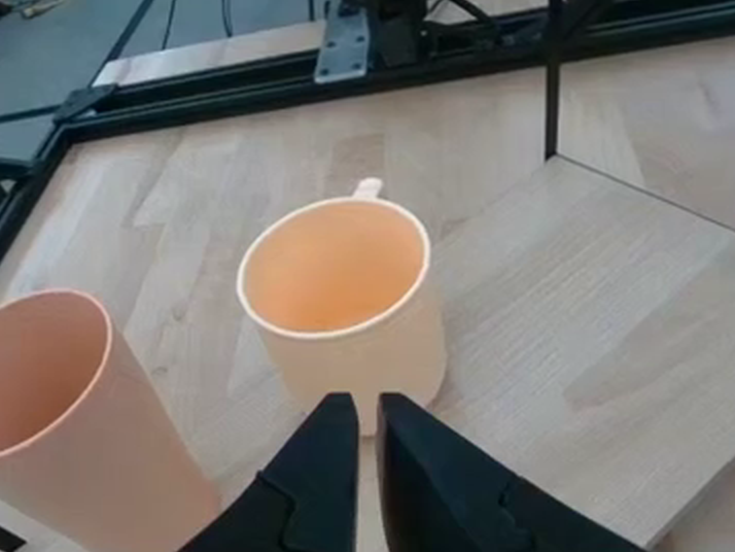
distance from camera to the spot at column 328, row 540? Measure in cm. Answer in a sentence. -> The z-distance from the camera to the spot at column 328, row 540 is 6 cm.
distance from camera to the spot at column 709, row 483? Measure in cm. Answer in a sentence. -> The z-distance from the camera to the spot at column 709, row 483 is 29 cm.
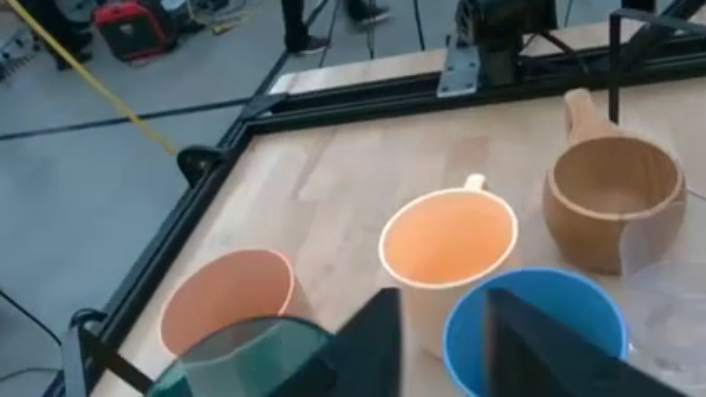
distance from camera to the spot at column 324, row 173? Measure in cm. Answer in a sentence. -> The z-distance from the camera to the spot at column 324, row 173 is 67 cm.
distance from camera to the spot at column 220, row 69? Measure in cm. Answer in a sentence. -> The z-distance from the camera to the spot at column 220, row 69 is 358 cm.
